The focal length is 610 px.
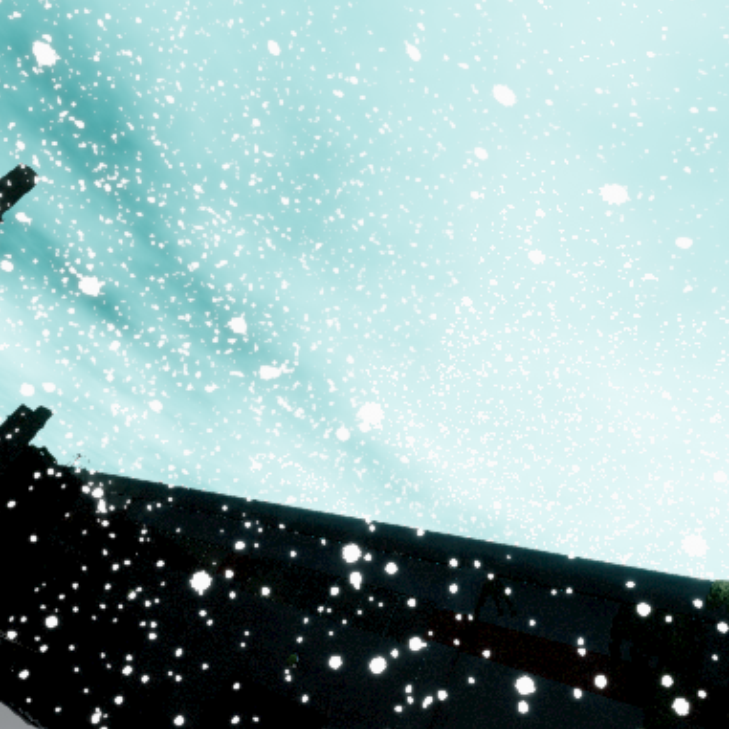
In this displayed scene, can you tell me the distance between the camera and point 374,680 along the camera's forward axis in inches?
717

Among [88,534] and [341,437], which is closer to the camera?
[341,437]

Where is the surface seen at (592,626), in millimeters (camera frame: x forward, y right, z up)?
(15466, 6201, -7139)

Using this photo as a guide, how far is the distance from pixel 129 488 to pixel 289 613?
629 inches

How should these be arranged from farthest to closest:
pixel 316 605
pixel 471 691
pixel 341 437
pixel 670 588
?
pixel 316 605 → pixel 471 691 → pixel 670 588 → pixel 341 437

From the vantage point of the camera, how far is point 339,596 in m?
21.4

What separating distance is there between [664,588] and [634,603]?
0.90 metres

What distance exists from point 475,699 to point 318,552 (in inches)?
354

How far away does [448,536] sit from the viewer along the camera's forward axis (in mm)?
20052

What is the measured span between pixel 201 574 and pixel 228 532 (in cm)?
2357

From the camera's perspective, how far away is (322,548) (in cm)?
2339

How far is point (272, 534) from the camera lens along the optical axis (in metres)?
25.6

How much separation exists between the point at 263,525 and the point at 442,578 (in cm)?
948

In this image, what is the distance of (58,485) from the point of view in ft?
82.6

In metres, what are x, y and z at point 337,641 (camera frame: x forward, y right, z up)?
(19.98, -0.79, -9.26)

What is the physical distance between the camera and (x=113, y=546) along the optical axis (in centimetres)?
3203

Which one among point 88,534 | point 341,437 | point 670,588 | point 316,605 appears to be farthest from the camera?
point 88,534

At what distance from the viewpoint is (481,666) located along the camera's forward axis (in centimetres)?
1652

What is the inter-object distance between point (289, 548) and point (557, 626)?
11.8 m

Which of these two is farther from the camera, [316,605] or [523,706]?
[316,605]

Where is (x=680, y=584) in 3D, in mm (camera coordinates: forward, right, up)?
(14681, 8268, -5773)

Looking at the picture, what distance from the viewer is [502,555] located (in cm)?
1836
